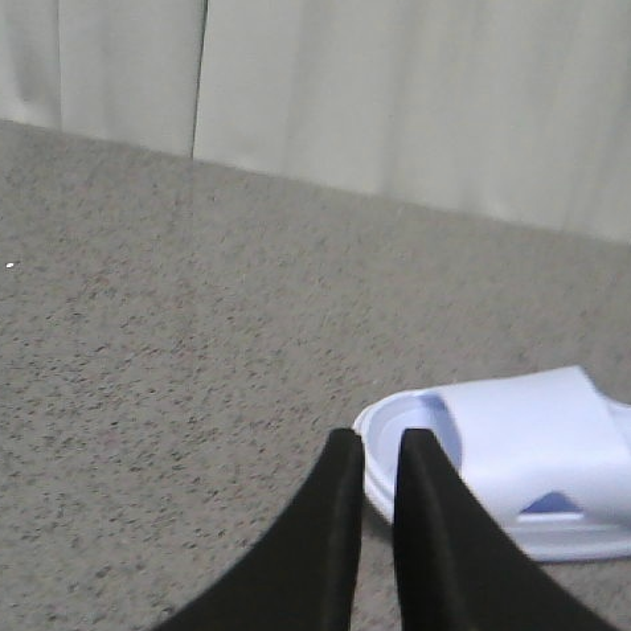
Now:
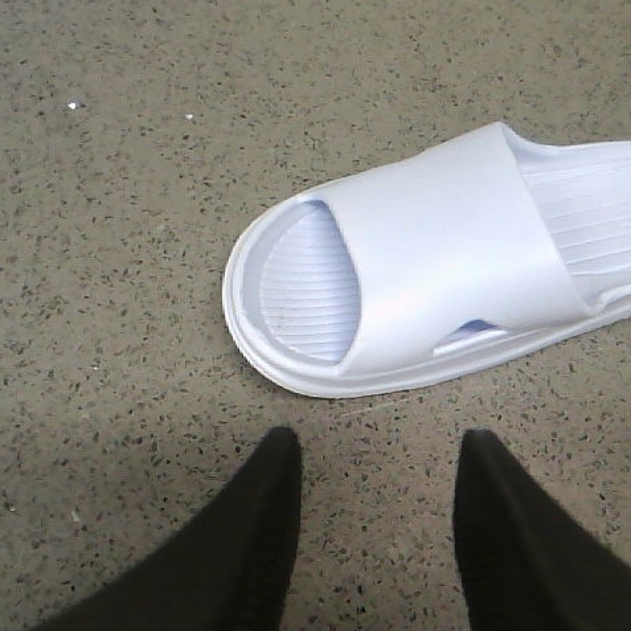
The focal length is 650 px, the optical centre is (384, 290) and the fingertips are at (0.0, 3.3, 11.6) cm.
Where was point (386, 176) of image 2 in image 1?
[487, 383]
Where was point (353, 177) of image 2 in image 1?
[461, 384]
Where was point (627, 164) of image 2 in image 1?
out of view
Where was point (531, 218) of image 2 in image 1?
[605, 424]
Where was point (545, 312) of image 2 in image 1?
[619, 505]
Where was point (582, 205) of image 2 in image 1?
out of view
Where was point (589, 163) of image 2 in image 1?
out of view
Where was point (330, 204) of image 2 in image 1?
[441, 393]
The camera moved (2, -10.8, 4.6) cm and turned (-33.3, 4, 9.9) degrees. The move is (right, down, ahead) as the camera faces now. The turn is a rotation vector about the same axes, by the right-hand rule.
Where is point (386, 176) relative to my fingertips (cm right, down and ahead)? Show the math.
In image 1: (487, 383)
Lens distortion: small
Corrected for the turn = (487, 383) rotated by (33.3, -4, -9.9) degrees = (428, -30)
Shift in y = -30 - 176 = -206 px
Pixels from centre = -30 - 290 = -320 px
Depth = (focal length × move down - pixels from centre × move ahead) / shift = (650 × (-10.8) - (-320) × 4.6) / (-206) = (-7020 - (-1472)) / (-206) = -5548 / (-206) = 26.9 cm
Right of the camera = (x - centre x) × depth / focal length = (386 - 384) × 26.9 / 650 = 0.1 cm
Down from the camera = (y - centre y) × depth / focal length = (176 - 290) × 26.9 / 650 = -4.7 cm
Offset = (right, down, depth) - fingertips = (0.1, -4.7, 26.9) - (0.0, 3.3, 11.6) = (0.1, -8.0, 15.3) cm
Between the fingers? no
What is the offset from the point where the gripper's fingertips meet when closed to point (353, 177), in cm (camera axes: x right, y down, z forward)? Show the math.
In image 1: (461, 384)
Lens distortion: small
Corrected for the turn = (461, 384) rotated by (33.3, -4, -9.9) degrees = (400, -24)
Shift in y = -24 - 177 = -201 px
Pixels from centre = -24 - 290 = -314 px
Depth = (focal length × move down - pixels from centre × move ahead) / shift = (650 × (-10.8) - (-314) × 4.6) / (-201) = (-7020 - (-1444.4)) / (-201) = -5575.6 / (-201) = 27.7 cm
Right of the camera = (x - centre x) × depth / focal length = (353 - 384) × 27.7 / 650 = -1.3 cm
Down from the camera = (y - centre y) × depth / focal length = (177 - 290) × 27.7 / 650 = -4.8 cm
Offset = (right, down, depth) - fingertips = (-1.3, -4.8, 27.7) - (0.0, 3.3, 11.6) = (-1.3, -8.1, 16.1) cm
Between the fingers? no
